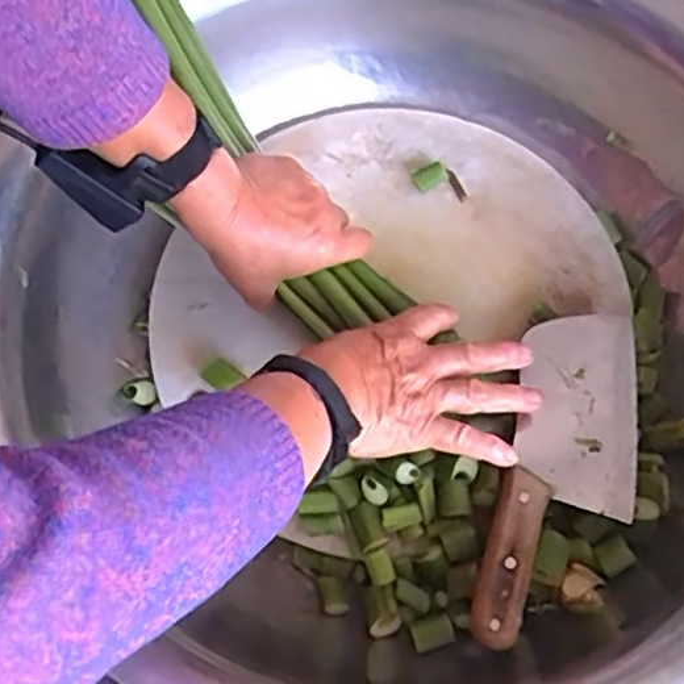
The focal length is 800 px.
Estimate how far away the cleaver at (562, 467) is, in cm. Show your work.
Opposite edges: (572, 316), (509, 647)
True size ≈ 21.9 cm
Apparent size = √((572 - 509)² + (647 - 316)²) = 337 px
Distance from the camera = focal length · true size / apparent size = 800 · 21.9 / 337 = 52.0 cm
